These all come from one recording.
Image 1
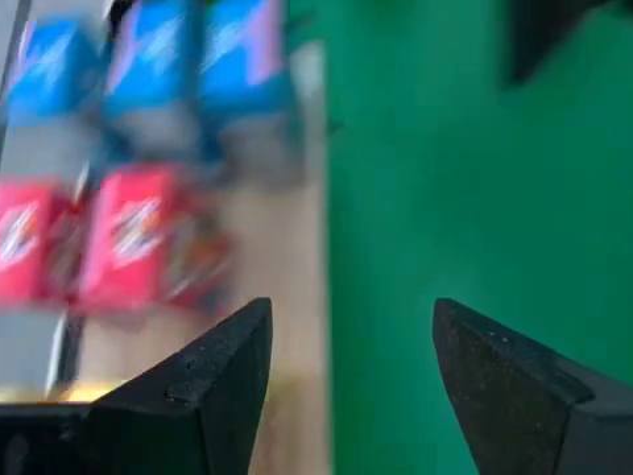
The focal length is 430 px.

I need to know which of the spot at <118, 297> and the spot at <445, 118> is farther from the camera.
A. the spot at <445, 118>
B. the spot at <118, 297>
A.
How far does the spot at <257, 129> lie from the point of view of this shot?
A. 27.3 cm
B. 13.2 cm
A.
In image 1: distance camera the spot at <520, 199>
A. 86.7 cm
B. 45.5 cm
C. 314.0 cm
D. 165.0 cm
B.
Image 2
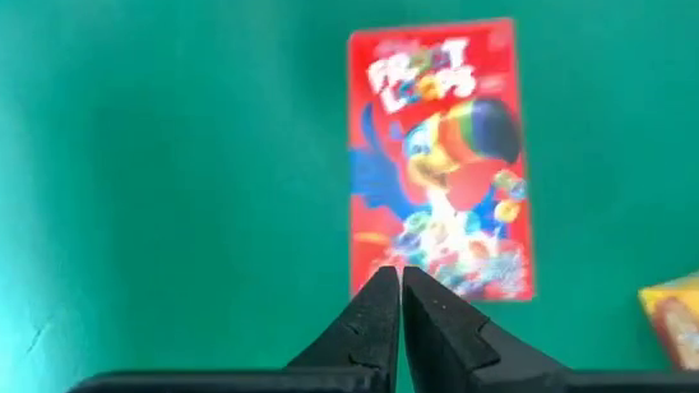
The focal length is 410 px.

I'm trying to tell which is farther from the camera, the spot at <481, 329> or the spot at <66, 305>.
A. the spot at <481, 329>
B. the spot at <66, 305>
B.
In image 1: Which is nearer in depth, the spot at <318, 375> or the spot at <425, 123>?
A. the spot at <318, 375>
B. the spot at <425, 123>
A.
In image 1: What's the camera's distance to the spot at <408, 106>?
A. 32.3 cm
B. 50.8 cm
B.
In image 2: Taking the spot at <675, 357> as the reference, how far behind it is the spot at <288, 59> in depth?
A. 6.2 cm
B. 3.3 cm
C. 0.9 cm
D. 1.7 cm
A.
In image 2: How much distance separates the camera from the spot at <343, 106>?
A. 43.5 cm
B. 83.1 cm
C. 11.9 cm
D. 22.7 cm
D.
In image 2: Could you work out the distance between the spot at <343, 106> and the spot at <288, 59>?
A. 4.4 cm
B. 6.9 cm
A.
